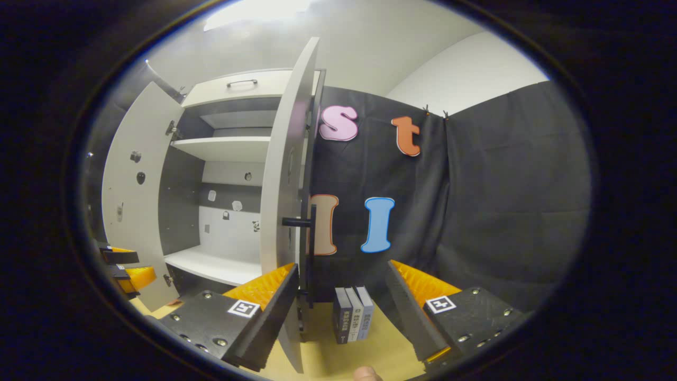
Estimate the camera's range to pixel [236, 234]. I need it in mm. 623mm
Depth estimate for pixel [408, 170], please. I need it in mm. 792mm
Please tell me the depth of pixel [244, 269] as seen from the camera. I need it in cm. 48.5cm
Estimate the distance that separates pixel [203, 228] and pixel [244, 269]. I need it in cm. 33.3cm
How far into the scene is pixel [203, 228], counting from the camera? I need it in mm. 585mm
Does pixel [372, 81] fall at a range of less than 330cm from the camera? yes
